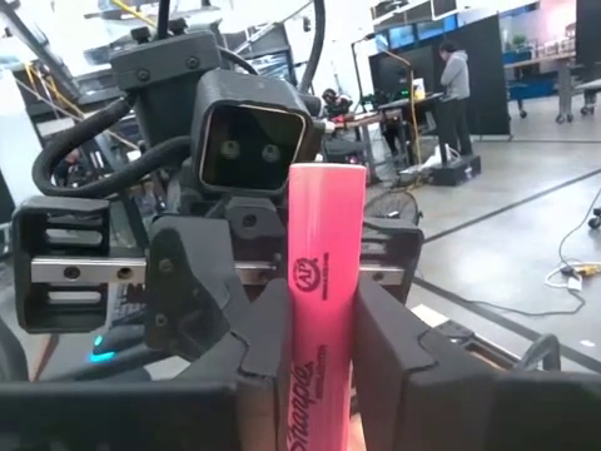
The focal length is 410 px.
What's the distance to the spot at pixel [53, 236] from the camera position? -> 15.9 centimeters
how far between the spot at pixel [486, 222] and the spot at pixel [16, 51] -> 534.0 centimeters
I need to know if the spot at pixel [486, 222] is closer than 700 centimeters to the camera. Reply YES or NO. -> YES
